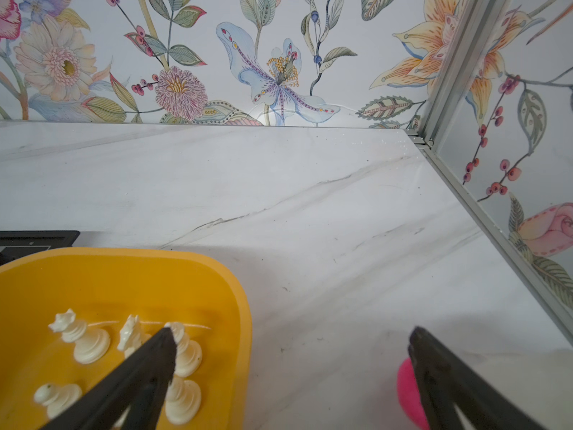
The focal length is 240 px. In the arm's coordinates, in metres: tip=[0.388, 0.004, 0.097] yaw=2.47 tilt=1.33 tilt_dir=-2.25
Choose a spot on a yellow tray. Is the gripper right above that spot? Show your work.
Yellow tray: pixel (164, 285)
Going straight down, the gripper lands at: (283, 401)
Offset right in the image ~ -0.080 m
Offset up in the image ~ 0.050 m
Image right, in the arm's axes = (cos(yaw), sin(yaw)) = (cos(2.47), sin(2.47)) = (-0.783, 0.622)
Image up, in the arm's axes = (-sin(yaw), cos(yaw)) = (-0.622, -0.783)
Move = offset right * image right + offset up * image up = -0.080 * (-0.783, 0.622) + 0.050 * (-0.622, -0.783) = (0.032, -0.089) m
New position = tip + move = (0.388, 0.004) + (0.032, -0.089) = (0.420, -0.085) m
Distance to move = sqrt(0.032**2 + (-0.089)**2) = 0.095 m
Lined up (within 0.02 m)? 0.095 >= 0.02, so no
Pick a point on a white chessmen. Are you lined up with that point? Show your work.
White chessmen: pixel (92, 339)
Going straight down, the gripper lands at: (283, 401)
Offset right in the image ~ -0.124 m
Offset up in the image ~ 0.028 m
Image right, in the arm's axes = (cos(yaw), sin(yaw)) = (cos(2.47), sin(2.47)) = (-0.783, 0.622)
Image up, in the arm's axes = (-sin(yaw), cos(yaw)) = (-0.622, -0.783)
Move = offset right * image right + offset up * image up = -0.124 * (-0.783, 0.622) + 0.028 * (-0.622, -0.783) = (0.080, -0.099) m
New position = tip + move = (0.388, 0.004) + (0.080, -0.099) = (0.468, -0.095) m
Distance to move = sqrt(0.080**2 + (-0.099)**2) = 0.127 m
Lined up (within 0.02 m)? 0.127 >= 0.02, so no
